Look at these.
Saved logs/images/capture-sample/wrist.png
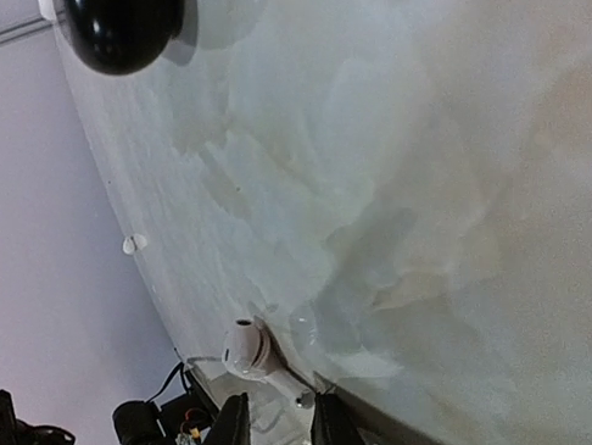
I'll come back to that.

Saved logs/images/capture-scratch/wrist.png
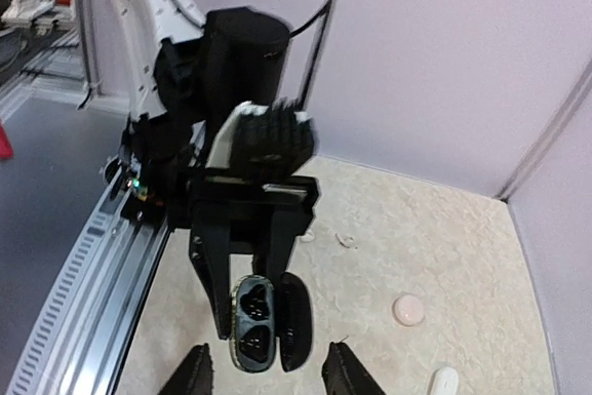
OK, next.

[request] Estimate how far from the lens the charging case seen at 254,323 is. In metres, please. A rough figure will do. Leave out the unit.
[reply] 0.17
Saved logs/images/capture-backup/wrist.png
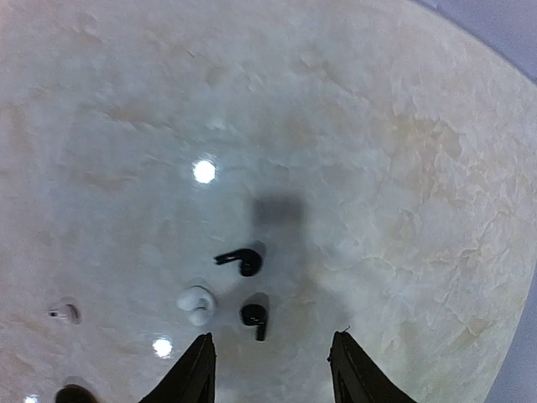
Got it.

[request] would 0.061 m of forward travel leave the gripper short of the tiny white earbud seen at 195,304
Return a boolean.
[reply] True
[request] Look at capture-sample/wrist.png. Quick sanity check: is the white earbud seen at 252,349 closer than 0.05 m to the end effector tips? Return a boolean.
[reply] True
